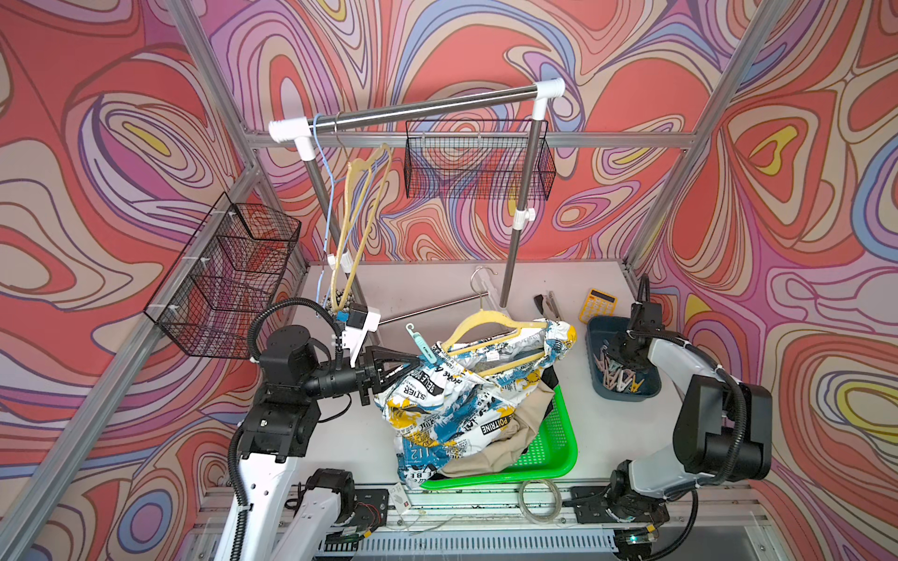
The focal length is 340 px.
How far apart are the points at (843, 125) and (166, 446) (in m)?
1.353
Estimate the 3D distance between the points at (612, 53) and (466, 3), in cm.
35.2
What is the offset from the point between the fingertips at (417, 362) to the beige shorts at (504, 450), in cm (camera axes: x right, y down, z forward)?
16.9, 21.3, 14.7
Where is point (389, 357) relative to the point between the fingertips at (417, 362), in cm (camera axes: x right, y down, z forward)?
-4.1, -1.3, -3.0
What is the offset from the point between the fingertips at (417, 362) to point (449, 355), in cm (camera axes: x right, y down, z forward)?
5.3, -0.8, 2.2
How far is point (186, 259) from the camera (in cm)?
71.1
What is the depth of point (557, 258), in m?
1.252
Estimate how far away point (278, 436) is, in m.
0.445
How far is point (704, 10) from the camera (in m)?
0.725
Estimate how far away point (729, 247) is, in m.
0.823
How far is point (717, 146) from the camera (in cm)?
86.0
